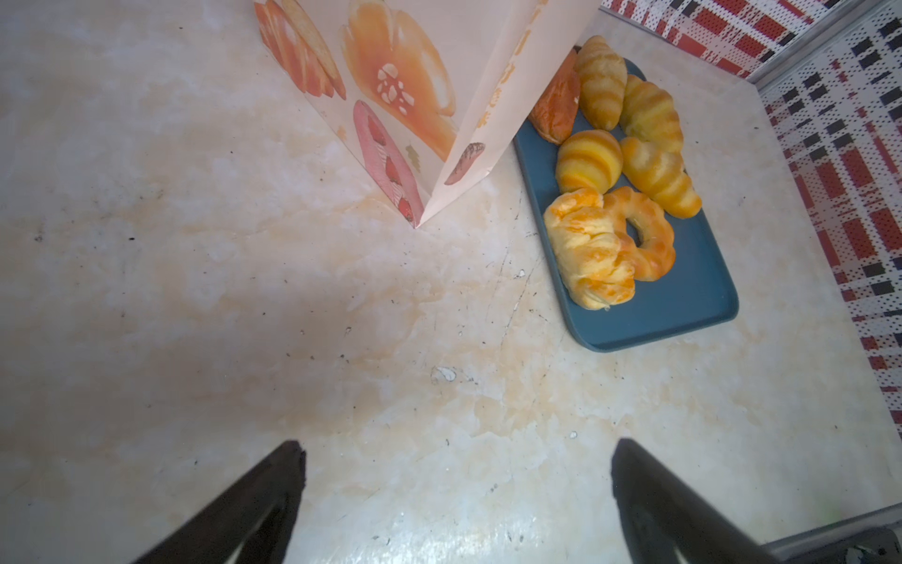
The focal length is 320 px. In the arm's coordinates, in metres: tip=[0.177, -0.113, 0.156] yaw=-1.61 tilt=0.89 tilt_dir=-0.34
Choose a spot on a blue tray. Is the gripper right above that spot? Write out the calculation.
Blue tray: pixel (684, 313)
Going straight down, the gripper lands at: (383, 432)
Error right in the image ≈ 0.336 m
Error up in the image ≈ 0.109 m
Image right, in the arm's axes = (cos(yaw), sin(yaw)) = (cos(-1.61), sin(-1.61)) = (-0.039, -0.999)
Image up, in the arm's axes = (-sin(yaw), cos(yaw)) = (0.999, -0.039)
Move = error right · image right + error up · image up = 0.336 · (-0.039, -0.999) + 0.109 · (0.999, -0.039) = (0.096, -0.340) m
New position = tip + move = (0.177, -0.113) + (0.096, -0.340) = (0.273, -0.453) m
Distance to move = √(0.096² + (-0.340)²) = 0.353 m
Lined up (within 0.02 m)? 0.353 ≥ 0.02, so no
